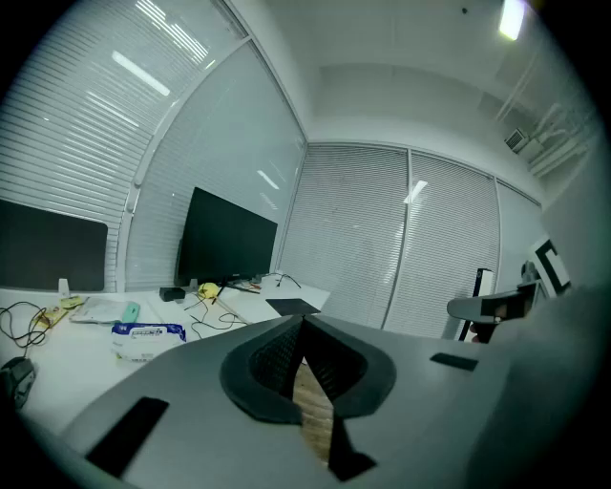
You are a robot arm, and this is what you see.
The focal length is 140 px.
- Is the spot at (380, 268) more than 26 in from where the picture was taken? (yes/no)
= yes
- Along the viewing direction, how far away is the spot at (243, 313) (inches)?
= 21.4
- quick q: the spot at (253, 144) farther from cam than the spot at (353, 242)? (yes/no)
= no
- Checking: how far is the spot at (310, 302) from my camera right now (inches)?
= 34.8
- 51 in — is the spot at (244, 126) closer than that to the camera? (yes/no)
= yes
- What's the distance from my viewpoint to the spot at (416, 206) (inches)?
= 43.4
